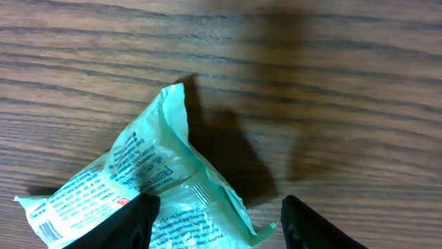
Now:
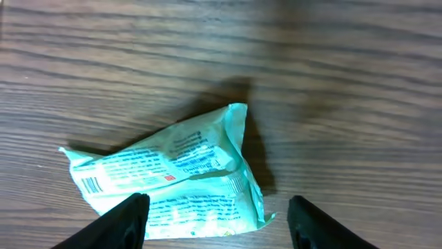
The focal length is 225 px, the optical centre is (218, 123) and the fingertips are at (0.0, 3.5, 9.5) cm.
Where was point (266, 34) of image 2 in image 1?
[254, 55]
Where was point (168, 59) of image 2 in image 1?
[137, 82]
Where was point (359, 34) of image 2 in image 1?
[364, 55]
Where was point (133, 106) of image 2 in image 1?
[98, 135]
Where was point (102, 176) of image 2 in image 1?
[55, 218]
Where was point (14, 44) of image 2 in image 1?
out of view
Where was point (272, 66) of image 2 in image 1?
[260, 92]
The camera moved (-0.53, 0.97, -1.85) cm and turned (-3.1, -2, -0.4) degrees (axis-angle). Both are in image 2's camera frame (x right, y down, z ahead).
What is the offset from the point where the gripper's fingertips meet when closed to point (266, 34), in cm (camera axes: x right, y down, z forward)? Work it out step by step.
Match in image 1: (254, 55)
Lens distortion: small
Without the rotation = (254, 55) rotated by (3.1, 2, 0.4) degrees = (263, 41)
Disparity in y = 41 − 34 = 7 px, too small to triangulate
Estimated depth ≈ 9.9 cm
Right of the camera = (x − centre x) × depth / focal length = (266 − 218) × 9.9 / 225 = 2.1 cm
Down from the camera = (y − centre y) × depth / focal length = (34 − 123) × 9.9 / 225 = -3.9 cm
From the fingertips = (right, down, depth) − fingertips = (2.1, -3.9, 9.9) − (0.0, 3.5, 9.5) = (2.1, -7.4, 0.4) cm
Between the fingers? no
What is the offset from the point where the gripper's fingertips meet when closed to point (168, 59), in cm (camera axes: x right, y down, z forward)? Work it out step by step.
Match in image 1: (137, 82)
Lens distortion: small
Without the rotation = (137, 82) rotated by (3.1, 2, 0.4) degrees = (145, 69)
Disparity in x = 145 − 168 = -23 px
Pixels from centre = 145 − 218 = -73 px
Depth = (focal length × move right − pixels from centre × move ahead) / disparity = (225 × (-0.53) − (-73) × (-1.85)) / (-23) = (-119.25 − 135.05) / (-23) = -254.3 / (-23) = 11.1 cm
Right of the camera = (x − centre x) × depth / focal length = (168 − 218) × 11.1 / 225 = -2.5 cm
Down from the camera = (y − centre y) × depth / focal length = (59 − 123) × 11.1 / 225 = -3.2 cm
From the fingertips = (right, down, depth) − fingertips = (-2.5, -3.2, 11.1) − (0.0, 3.5, 9.5) = (-2.5, -6.7, 1.6) cm
Between the fingers? no
